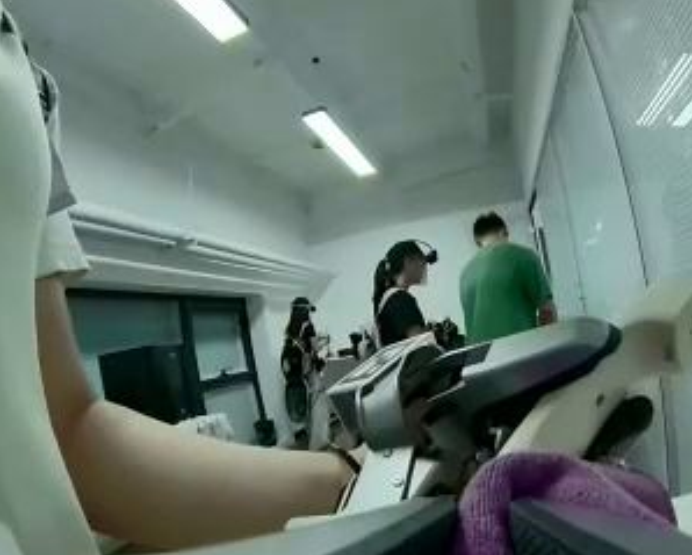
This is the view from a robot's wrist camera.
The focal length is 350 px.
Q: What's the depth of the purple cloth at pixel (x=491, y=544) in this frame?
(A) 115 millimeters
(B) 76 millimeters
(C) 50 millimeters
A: (B) 76 millimeters
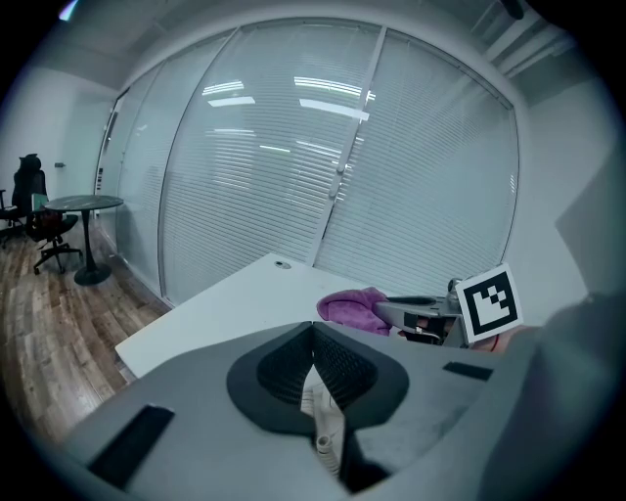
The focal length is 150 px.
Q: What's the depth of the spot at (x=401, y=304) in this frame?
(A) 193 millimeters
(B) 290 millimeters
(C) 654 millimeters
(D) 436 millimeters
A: (A) 193 millimeters
